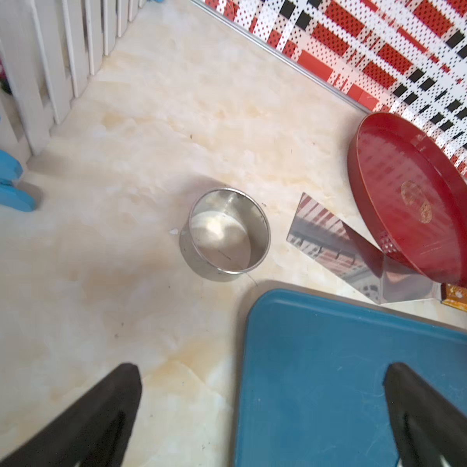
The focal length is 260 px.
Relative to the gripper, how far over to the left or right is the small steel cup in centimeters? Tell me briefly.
It's 3.1 cm to the left.
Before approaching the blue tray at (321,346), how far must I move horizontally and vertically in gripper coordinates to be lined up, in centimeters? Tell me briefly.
Move 5.8 cm to the right and 11.2 cm down.
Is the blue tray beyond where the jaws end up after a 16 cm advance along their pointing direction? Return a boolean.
False
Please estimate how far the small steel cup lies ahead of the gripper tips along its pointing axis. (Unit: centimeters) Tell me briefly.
About 15.6 cm, forward only.
